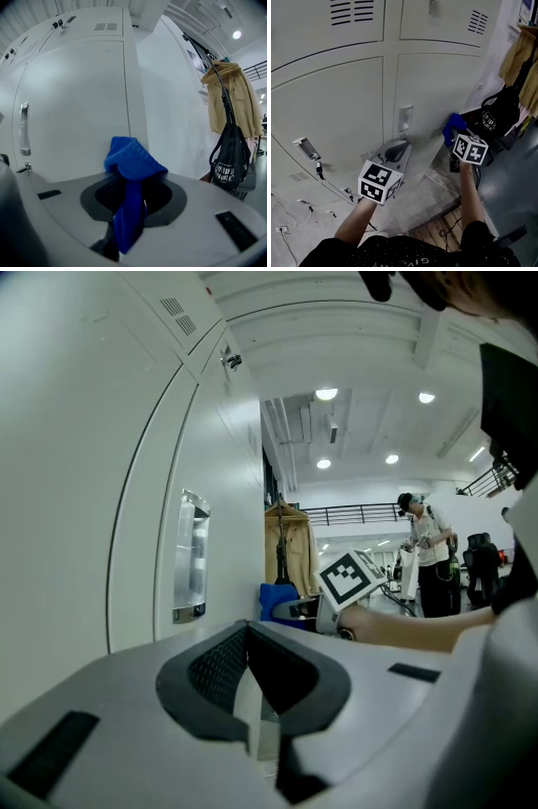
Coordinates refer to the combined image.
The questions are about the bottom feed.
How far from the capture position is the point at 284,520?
134.8 centimetres

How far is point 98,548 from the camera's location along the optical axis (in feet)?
0.164

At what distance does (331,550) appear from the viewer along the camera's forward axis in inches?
212.30

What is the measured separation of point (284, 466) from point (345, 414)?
2.600m

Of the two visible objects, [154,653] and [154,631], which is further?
[154,631]

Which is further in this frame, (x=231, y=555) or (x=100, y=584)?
(x=231, y=555)

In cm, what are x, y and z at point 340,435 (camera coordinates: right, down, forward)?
(232.4, -323.8, 434.0)

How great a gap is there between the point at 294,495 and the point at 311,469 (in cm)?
123.0

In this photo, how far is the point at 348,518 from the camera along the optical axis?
5946 mm

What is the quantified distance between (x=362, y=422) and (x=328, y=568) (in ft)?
18.664

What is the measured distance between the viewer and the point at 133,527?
72mm

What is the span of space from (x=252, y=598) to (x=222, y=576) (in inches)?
4.80

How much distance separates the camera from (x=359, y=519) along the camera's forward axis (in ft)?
19.313

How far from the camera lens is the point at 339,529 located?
231.92 inches

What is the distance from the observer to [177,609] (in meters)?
0.101

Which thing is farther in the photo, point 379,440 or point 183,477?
point 379,440

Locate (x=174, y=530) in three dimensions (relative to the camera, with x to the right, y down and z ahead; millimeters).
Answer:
(-70, -8, 104)
